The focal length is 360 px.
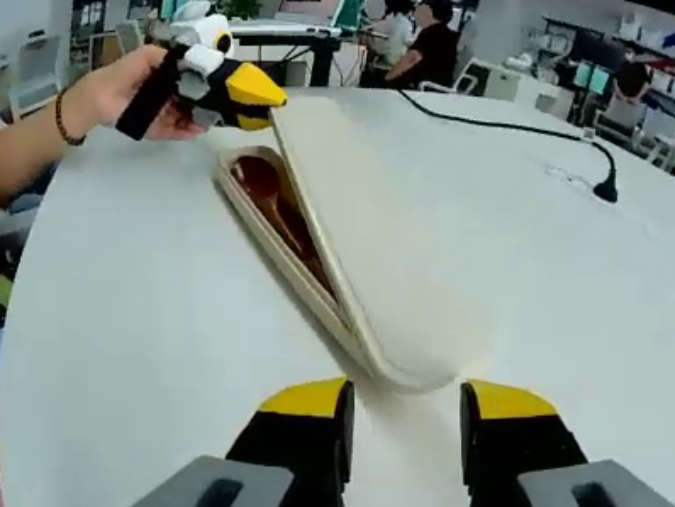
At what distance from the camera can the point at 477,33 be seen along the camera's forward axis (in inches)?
182.27

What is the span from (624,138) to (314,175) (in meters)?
4.40

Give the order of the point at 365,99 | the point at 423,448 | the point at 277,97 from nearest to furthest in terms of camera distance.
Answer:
the point at 423,448
the point at 277,97
the point at 365,99

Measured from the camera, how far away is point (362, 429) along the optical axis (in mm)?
130

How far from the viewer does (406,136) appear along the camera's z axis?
452 millimetres

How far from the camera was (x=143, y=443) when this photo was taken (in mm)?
111

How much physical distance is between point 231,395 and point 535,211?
0.31 meters

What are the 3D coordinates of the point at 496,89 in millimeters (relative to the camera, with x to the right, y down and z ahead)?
(1478, -1583, 2922)

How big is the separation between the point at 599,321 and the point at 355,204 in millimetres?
174

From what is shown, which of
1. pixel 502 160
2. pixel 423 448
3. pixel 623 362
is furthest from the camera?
pixel 502 160

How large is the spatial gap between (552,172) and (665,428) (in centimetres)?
39.5

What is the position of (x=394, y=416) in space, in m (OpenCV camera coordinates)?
(0.021, 0.068, 0.136)

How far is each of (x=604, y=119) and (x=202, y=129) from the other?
462.6 centimetres

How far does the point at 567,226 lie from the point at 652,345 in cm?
15.8

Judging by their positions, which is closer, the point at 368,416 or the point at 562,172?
the point at 368,416

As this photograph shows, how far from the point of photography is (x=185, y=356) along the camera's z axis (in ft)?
0.49

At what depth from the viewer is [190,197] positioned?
0.862 ft

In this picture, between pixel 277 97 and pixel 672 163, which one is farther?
pixel 672 163

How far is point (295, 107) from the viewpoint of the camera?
254mm

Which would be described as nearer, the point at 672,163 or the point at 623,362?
the point at 623,362

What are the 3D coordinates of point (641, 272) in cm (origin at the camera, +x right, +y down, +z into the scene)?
(26.7, 2.4, 23.4)

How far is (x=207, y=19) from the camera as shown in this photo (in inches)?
11.12

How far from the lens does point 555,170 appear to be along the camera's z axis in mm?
433
